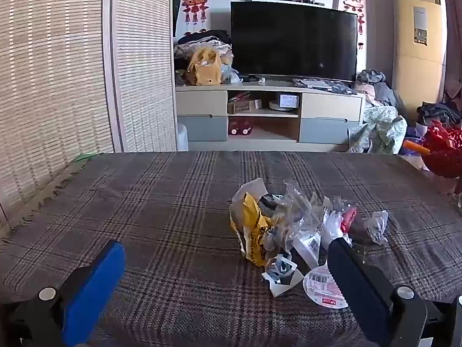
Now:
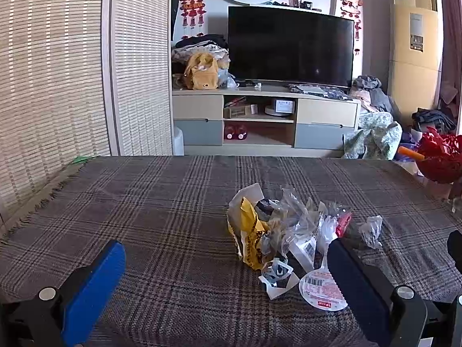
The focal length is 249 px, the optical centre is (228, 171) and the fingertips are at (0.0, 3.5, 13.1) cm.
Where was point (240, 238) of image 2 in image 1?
[243, 234]
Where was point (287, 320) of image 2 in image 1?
[291, 318]
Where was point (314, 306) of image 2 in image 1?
[318, 303]
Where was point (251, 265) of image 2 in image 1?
[254, 261]
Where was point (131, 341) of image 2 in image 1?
[133, 339]
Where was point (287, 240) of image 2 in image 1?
[291, 236]
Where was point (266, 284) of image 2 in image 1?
[269, 281]
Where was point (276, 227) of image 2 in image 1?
[279, 223]
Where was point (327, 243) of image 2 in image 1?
[331, 240]
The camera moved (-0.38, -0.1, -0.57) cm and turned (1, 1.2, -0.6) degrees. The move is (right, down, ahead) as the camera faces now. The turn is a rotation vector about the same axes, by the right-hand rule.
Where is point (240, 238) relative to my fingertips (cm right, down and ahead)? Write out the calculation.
In image 1: (243, 234)
Lens distortion: small
Without the rotation = (243, 234) rotated by (-1, -1.2, 0.6) degrees = (237, 239)
Parallax in x = 237 - 240 = -3 px, too small to triangulate
Depth by eye: about 31.8 cm
Right of the camera: about 1.6 cm
Down from the camera: about 8.7 cm
Offset = (right, down, depth) - fingertips = (1.6, 8.7, 31.8) - (0.0, 3.5, 13.1) = (1.6, 5.2, 18.7) cm
If I closed now, would that point be between the fingertips? no
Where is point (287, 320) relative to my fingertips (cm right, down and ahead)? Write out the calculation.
In image 1: (291, 318)
Lens distortion: too large to triangulate
Depth by eye: about 24.6 cm
Right of the camera: about 6.9 cm
Down from the camera: about 17.3 cm
Offset = (right, down, depth) - fingertips = (6.9, 17.3, 24.6) - (0.0, 3.5, 13.1) = (6.9, 13.8, 11.5) cm
If I closed now, would that point be between the fingertips? no
